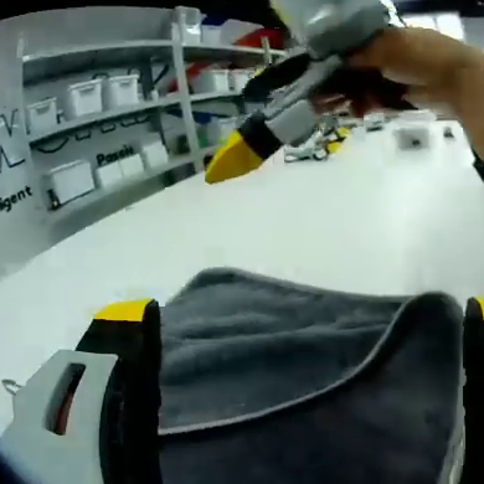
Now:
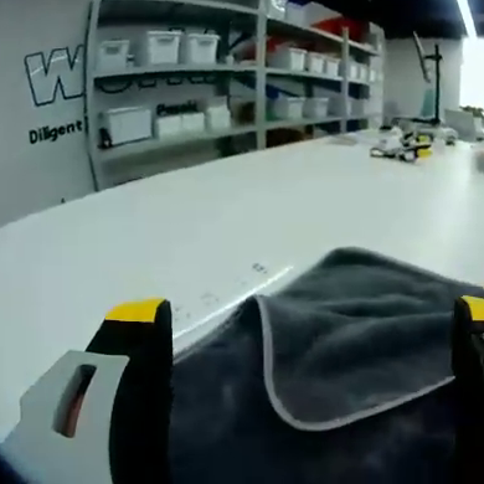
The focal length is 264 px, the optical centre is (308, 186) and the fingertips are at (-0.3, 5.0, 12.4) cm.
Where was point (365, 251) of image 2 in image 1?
[227, 269]
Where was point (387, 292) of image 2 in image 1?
[240, 310]
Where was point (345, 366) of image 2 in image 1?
[177, 387]
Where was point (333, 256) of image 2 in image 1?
[197, 278]
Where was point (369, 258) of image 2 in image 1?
[230, 276]
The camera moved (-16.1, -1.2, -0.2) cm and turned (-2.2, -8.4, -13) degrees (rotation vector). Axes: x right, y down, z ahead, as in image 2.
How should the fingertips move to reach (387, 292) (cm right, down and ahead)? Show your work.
Same point in image 1: (240, 310)
Lens distortion: too large to triangulate
Depth: about 28.9 cm
Right of the camera: about 9.6 cm
Down from the camera: about 12.8 cm
Offset = (right, down, depth) - fingertips = (9.6, 12.8, 28.9) - (-0.3, 5.0, 12.4) = (9.9, 7.8, 16.5) cm
Is that point where the fingertips would close? no
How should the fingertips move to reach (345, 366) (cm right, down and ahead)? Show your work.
Same point in image 1: (177, 387)
Lens distortion: too large to triangulate
Depth: about 18.5 cm
Right of the camera: about 3.2 cm
Down from the camera: about 15.4 cm
Offset = (right, down, depth) - fingertips = (3.2, 15.4, 18.5) - (-0.3, 5.0, 12.4) = (3.5, 10.4, 6.1) cm
Is that point where the fingertips would close? no
